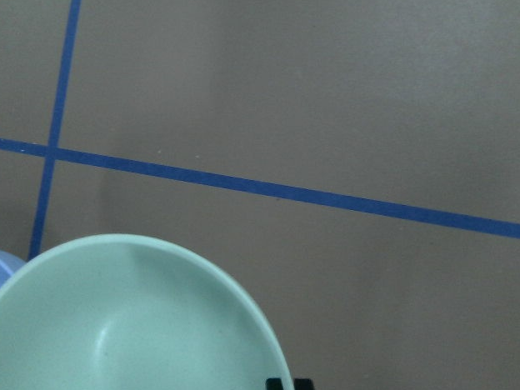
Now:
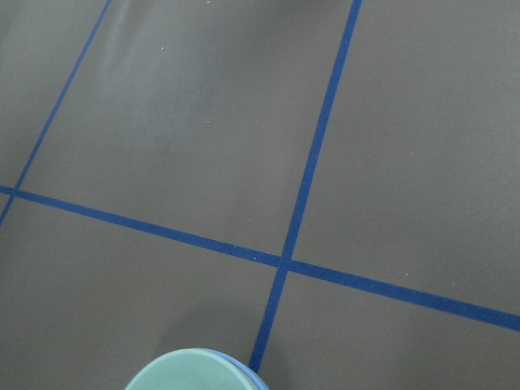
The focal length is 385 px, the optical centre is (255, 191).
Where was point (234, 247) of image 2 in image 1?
[2, 142]
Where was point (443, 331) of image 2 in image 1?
[187, 197]
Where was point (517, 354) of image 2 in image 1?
[241, 209]
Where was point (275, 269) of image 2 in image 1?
[43, 159]
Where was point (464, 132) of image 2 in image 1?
[210, 1]
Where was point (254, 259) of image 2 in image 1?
[22, 152]
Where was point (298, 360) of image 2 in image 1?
[71, 240]
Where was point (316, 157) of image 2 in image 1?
[73, 35]
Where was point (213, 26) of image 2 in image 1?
out of view
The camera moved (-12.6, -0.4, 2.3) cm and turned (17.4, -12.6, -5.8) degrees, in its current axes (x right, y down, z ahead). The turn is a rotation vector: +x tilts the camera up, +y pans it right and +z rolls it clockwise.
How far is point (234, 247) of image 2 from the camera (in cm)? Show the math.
In image 1: (2, 142)
Lens distortion: small
With the camera's turn undone = (2, 142) rotated by (-17.4, 12.6, 5.8) degrees = (110, 240)
Disparity in x = 110 − 234 = -124 px
Pixels from centre = 110 − 255 = -145 px
Depth = (focal length × move right − pixels from centre × move ahead) ÷ disparity = (385 × (-12.6) − (-145) × 2.3) ÷ (-124) = (-4851 − (-333.5)) ÷ (-124) = -4517.5 ÷ (-124) = 36.4 cm
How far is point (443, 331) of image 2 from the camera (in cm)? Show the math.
In image 1: (187, 197)
Lens distortion: small
With the camera's turn undone = (187, 197) rotated by (-17.4, 12.6, 5.8) degrees = (265, 315)
Disparity in x = 265 − 443 = -178 px
Pixels from centre = 265 − 255 = 10 px
Depth = (focal length × move right − pixels from centre × move ahead) ÷ disparity = (385 × (-12.6) − 10 × 2.3) ÷ (-178) = (-4851 − 23) ÷ (-178) = -4874 ÷ (-178) = 27.4 cm
